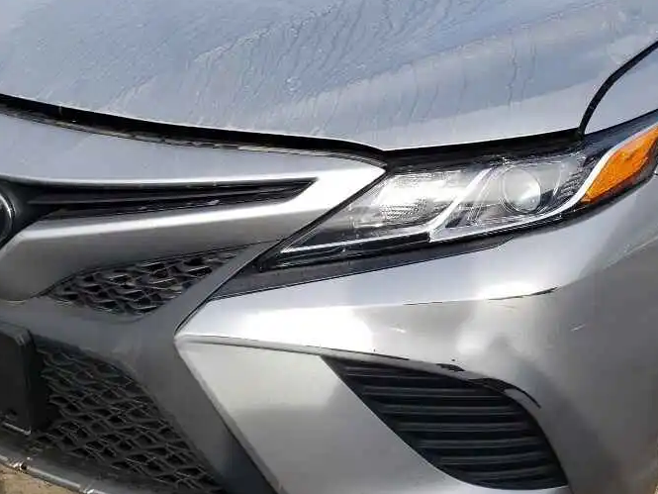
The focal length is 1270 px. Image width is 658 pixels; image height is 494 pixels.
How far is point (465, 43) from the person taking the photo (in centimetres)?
221

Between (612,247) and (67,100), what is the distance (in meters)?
0.95

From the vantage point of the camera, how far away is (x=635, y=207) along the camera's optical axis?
6.78ft

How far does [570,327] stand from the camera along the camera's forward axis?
200cm

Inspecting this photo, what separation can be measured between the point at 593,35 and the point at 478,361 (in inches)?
26.3

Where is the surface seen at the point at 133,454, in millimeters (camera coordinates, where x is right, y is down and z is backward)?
(-316, 337, -2180)

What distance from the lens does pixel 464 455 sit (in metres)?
2.06

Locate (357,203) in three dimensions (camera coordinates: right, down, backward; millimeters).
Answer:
(46, -69, -2004)

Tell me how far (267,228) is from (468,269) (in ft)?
1.05

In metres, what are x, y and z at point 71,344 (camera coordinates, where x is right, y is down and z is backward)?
(-0.40, 0.15, -2.11)

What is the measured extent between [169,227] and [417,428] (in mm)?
501

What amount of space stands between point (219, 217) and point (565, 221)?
21.5 inches

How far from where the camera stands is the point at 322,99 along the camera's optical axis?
208cm

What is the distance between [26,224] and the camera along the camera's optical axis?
2.15 metres

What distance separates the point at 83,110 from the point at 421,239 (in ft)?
2.02

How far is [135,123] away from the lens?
2122 millimetres

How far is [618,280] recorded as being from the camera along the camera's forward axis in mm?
2047

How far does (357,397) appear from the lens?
200 centimetres
